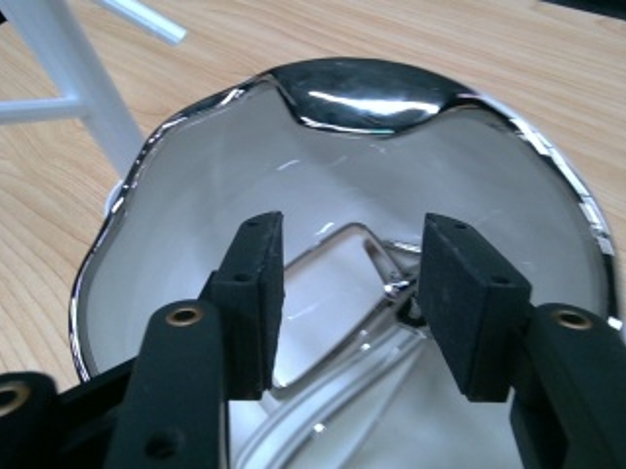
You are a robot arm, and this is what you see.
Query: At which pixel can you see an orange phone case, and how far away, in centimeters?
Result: orange phone case not found
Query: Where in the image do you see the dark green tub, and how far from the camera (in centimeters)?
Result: not in view
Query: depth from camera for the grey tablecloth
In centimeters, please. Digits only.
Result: grey tablecloth not visible
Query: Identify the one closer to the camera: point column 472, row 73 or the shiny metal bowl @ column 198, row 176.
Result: shiny metal bowl @ column 198, row 176
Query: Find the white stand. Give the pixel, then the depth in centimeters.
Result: column 69, row 59, 15.3 cm
